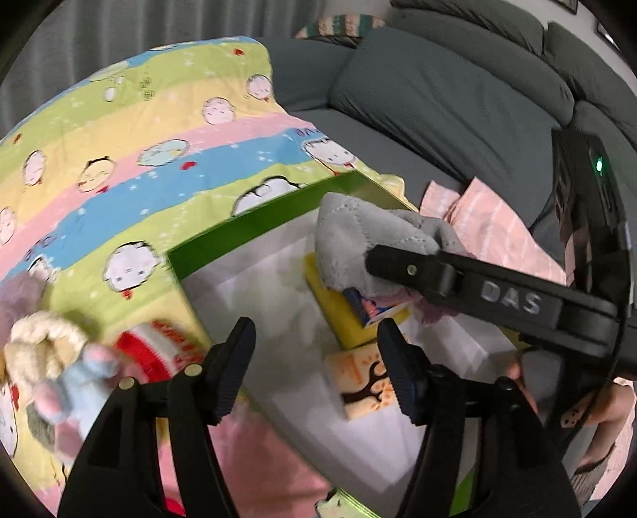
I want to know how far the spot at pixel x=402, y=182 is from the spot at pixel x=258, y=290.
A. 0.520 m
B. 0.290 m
B
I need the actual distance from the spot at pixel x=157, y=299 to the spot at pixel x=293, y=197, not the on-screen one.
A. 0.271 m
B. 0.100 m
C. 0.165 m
C
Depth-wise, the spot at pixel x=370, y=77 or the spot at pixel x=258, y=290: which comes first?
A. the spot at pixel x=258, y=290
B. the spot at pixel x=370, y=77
A
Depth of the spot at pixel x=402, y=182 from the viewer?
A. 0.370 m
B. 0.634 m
A
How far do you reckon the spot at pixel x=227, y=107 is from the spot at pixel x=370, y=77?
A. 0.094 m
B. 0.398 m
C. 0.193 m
B
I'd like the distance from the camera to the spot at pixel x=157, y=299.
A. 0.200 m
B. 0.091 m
A
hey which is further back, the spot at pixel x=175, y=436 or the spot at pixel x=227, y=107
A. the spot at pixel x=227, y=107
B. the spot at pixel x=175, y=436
A
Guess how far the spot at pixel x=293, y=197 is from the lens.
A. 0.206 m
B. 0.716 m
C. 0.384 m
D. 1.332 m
A
